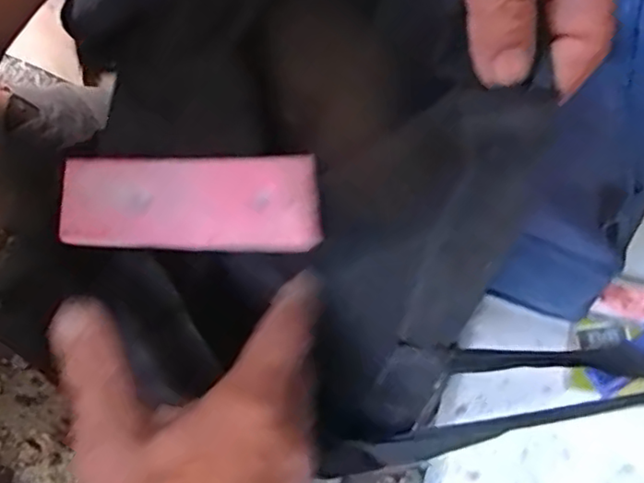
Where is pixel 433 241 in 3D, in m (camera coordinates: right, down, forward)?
(0.052, 0.000, 0.294)

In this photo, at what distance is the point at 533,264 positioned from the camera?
0.41 meters

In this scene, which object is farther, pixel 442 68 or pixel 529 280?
pixel 529 280

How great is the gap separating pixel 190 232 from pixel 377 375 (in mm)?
143

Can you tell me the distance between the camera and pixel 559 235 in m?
0.39

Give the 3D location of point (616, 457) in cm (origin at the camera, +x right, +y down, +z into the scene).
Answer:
(21.4, 15.7, 45.5)

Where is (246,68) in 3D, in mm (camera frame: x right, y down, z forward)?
(-41, -93, 337)

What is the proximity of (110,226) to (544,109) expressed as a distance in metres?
0.23

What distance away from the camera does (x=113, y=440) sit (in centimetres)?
23.5

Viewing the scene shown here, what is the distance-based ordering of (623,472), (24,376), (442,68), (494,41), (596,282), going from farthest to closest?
(24,376) > (623,472) > (596,282) > (442,68) > (494,41)

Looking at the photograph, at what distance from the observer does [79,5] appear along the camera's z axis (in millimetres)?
456

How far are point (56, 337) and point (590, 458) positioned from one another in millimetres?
379

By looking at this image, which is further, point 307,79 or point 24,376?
point 24,376

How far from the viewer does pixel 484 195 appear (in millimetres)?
270

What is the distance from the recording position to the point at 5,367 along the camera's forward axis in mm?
531

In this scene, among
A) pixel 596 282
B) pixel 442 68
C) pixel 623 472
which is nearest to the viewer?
pixel 442 68

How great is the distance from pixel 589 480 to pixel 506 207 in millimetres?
285

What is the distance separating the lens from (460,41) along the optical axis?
0.24m

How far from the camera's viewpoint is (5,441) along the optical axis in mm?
517

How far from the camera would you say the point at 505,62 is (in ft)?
0.76

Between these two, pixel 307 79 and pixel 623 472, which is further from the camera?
pixel 623 472

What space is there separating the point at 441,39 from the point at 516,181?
0.07 metres

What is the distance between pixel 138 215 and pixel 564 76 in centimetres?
22.4
